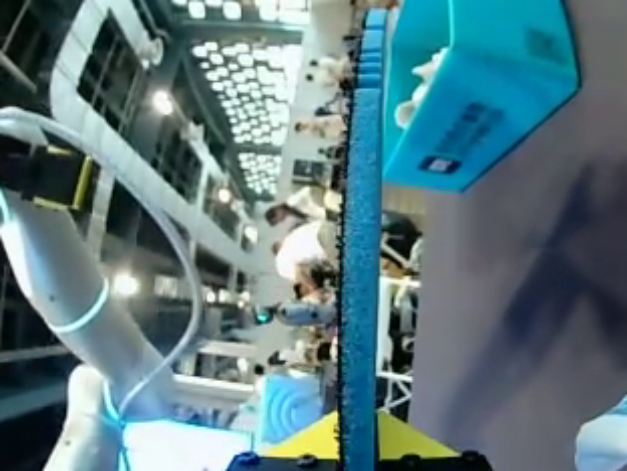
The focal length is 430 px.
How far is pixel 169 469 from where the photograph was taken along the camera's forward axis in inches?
62.69

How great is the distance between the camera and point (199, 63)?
7.620 metres

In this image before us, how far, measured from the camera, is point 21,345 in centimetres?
524.4

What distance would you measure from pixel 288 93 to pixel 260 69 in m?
0.713

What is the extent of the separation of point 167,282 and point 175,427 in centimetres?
670.6

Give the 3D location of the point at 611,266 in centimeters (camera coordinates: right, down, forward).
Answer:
(24.1, 2.3, 28.1)

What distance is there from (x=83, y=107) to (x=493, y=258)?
7068 mm

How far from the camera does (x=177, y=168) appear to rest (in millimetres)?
8274

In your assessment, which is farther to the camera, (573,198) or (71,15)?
(71,15)

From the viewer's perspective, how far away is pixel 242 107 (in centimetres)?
795.3

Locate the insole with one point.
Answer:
[364, 268]

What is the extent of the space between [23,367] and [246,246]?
472.7 centimetres

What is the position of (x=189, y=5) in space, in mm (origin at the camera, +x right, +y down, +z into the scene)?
(-2370, -4225, 6756)

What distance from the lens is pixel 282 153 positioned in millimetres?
7832

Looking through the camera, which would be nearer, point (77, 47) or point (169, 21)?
point (77, 47)

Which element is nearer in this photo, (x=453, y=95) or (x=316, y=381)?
(x=453, y=95)

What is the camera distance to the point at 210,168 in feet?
27.154

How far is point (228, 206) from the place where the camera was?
8.306m
